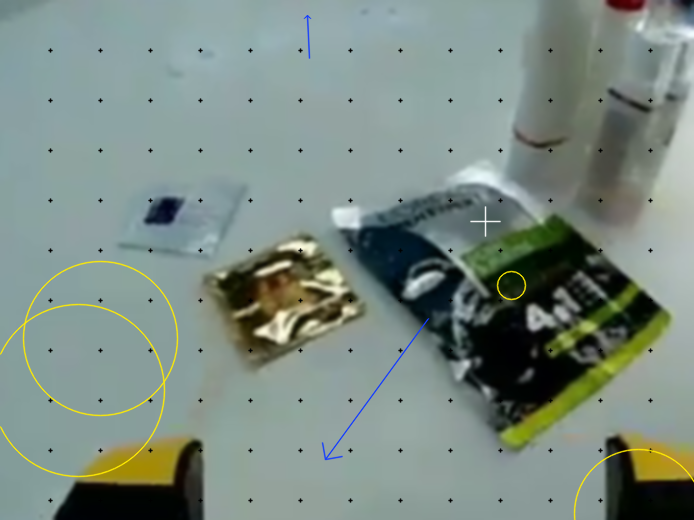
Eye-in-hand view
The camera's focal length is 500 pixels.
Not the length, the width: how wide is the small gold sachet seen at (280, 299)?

0.062 m

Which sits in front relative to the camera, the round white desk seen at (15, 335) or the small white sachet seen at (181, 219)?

The round white desk

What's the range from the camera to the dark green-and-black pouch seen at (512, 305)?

0.235 m

